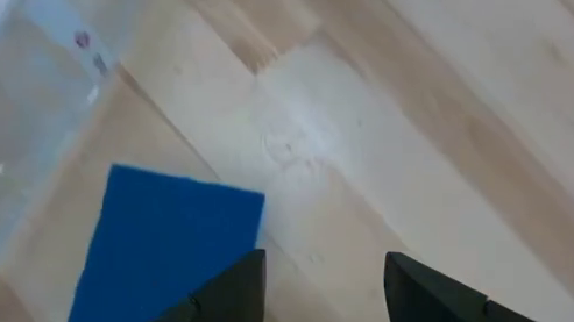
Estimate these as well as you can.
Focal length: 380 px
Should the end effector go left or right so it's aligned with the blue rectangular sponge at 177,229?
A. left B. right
A. left
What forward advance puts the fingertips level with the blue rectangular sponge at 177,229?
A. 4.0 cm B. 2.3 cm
A. 4.0 cm
